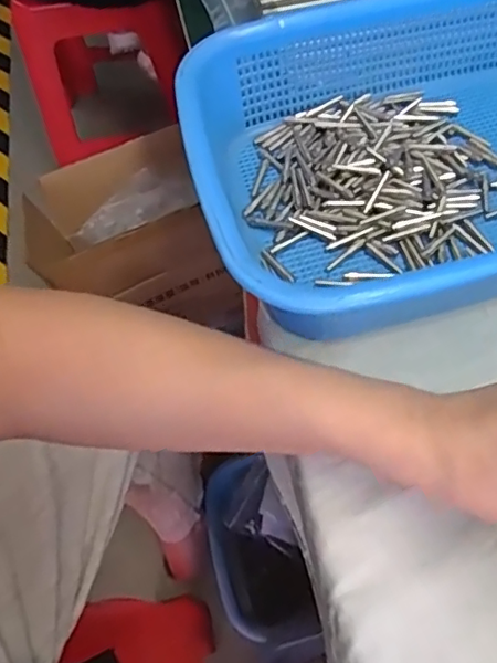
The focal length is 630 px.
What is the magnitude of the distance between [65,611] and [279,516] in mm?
469

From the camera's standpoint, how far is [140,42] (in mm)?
1322

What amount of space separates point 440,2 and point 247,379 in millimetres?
276

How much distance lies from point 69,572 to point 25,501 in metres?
0.07

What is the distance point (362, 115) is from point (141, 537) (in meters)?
0.75

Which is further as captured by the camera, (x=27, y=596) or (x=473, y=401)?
(x=27, y=596)

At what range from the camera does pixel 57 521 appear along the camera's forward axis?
56.1 cm

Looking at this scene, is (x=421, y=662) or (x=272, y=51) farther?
(x=272, y=51)

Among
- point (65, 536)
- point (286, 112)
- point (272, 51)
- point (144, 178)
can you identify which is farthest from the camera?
point (144, 178)

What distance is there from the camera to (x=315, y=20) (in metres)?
0.36

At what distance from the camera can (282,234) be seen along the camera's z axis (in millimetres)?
361

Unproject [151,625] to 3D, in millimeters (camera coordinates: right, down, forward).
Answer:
(-111, 342, 829)

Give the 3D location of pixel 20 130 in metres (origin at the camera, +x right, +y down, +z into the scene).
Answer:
(-0.562, -0.502, 1.544)

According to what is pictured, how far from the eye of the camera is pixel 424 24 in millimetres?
380

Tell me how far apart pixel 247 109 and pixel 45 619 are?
39.7 centimetres

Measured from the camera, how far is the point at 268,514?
3.164 ft

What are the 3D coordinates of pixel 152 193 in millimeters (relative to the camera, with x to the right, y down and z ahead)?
(-135, -199, 888)

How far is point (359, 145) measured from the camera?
0.38 m

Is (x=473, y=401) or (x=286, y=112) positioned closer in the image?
(x=473, y=401)

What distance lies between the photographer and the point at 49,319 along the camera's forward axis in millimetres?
296

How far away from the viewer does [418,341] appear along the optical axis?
0.33 m

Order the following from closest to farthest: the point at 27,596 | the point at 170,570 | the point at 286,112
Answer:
the point at 286,112
the point at 27,596
the point at 170,570
